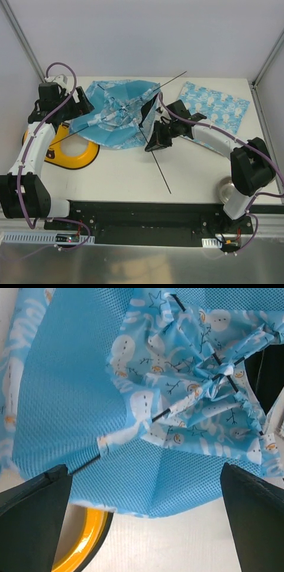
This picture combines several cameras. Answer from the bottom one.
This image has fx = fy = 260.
approach-axis distance from the fingertips to the tent @ (x=154, y=410) (centimeters) = 11
